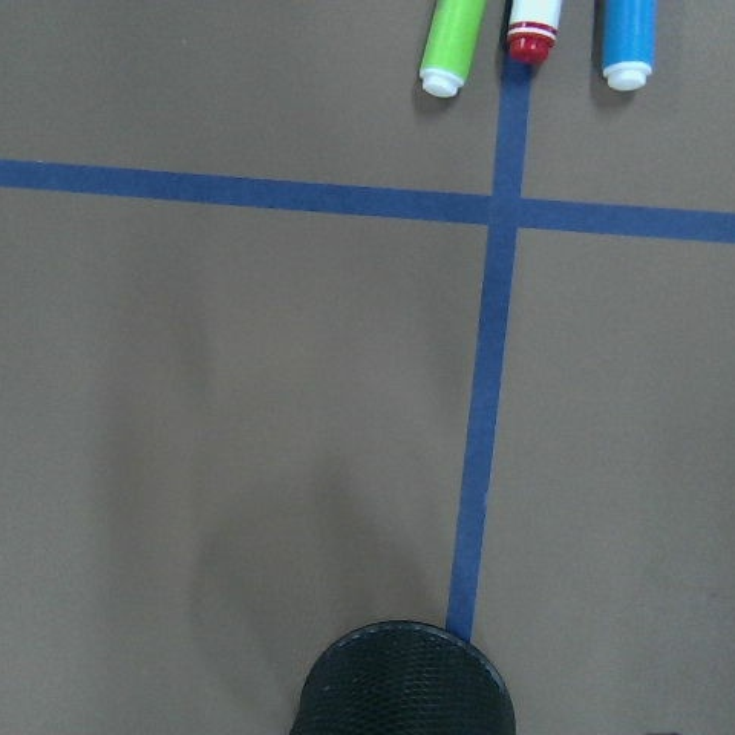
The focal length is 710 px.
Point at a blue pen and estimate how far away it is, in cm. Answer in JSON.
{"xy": [625, 46], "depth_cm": 22.4}
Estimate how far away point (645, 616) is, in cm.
25.6
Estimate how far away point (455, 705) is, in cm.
22.6
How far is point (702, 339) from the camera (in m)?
0.24
